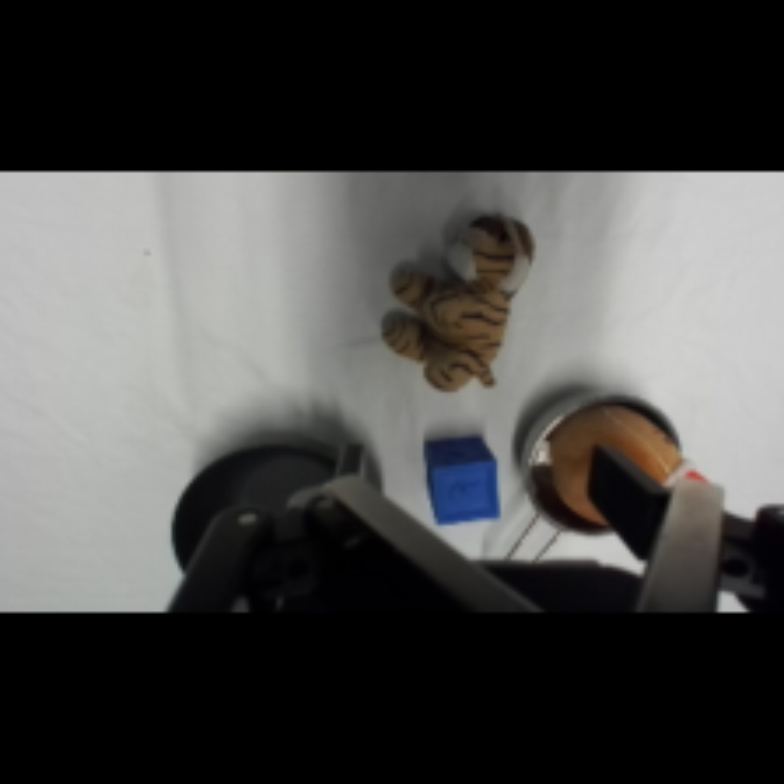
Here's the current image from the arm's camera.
To centre the cup, which direction would be counterproductive to pan, left or right? -> left
Turning the camera which way, left or right, would succeed in moving the cup toward the centre of the frame? -> right
